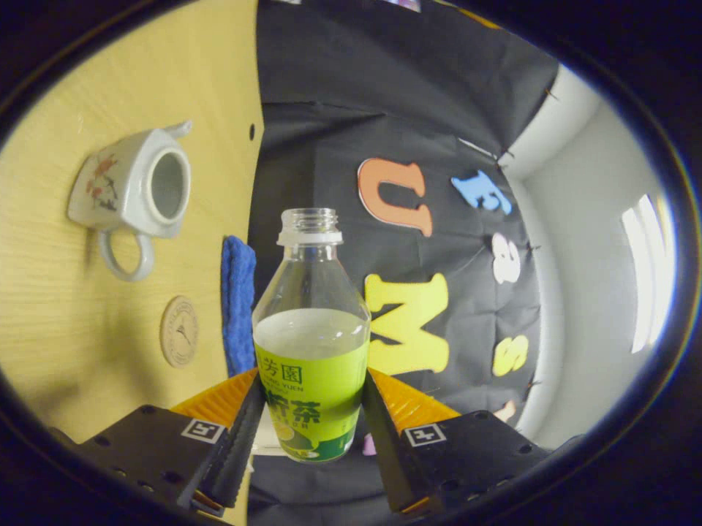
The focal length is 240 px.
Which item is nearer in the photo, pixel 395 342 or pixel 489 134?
pixel 395 342

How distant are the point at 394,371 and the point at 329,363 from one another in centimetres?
64.7

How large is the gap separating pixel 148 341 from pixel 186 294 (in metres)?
0.111

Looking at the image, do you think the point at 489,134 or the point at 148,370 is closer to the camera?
the point at 148,370

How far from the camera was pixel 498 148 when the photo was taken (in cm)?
114.9

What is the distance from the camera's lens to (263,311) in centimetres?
11.1

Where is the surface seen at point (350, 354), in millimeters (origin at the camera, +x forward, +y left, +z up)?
(106, -1, -50)

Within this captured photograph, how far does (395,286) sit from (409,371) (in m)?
0.313

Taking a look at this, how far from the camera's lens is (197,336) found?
0.270 m

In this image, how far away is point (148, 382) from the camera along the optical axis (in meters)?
0.140

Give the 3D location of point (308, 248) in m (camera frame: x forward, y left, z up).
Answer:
(0.118, 0.022, 0.008)

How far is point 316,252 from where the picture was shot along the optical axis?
0.119 m

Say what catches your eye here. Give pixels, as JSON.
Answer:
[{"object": "clear green-labelled water bottle", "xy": [311, 344]}]

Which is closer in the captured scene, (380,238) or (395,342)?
(395,342)

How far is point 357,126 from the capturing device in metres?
0.884

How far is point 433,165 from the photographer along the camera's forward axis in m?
0.984

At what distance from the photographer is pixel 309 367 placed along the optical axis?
9.8 centimetres

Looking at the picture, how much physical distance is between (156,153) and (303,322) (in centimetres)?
13.4
